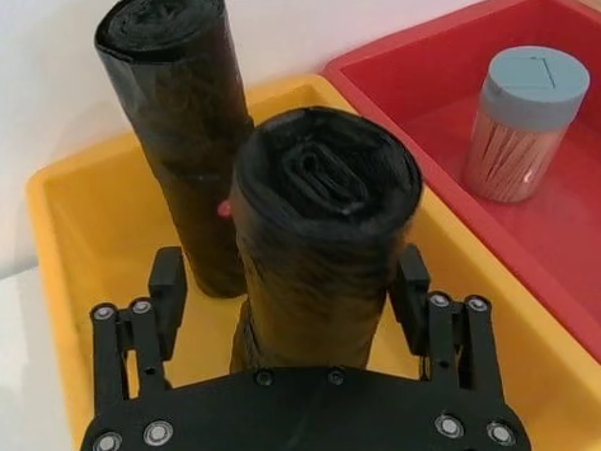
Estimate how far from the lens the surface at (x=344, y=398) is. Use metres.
0.114 metres
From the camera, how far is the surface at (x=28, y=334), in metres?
0.285 metres
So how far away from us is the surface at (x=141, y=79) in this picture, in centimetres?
16.7 centimetres
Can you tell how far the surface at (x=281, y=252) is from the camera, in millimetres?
116 millimetres
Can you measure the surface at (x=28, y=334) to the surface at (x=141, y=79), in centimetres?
19.5 centimetres
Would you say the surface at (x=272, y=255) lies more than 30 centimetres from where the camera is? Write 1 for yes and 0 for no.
0
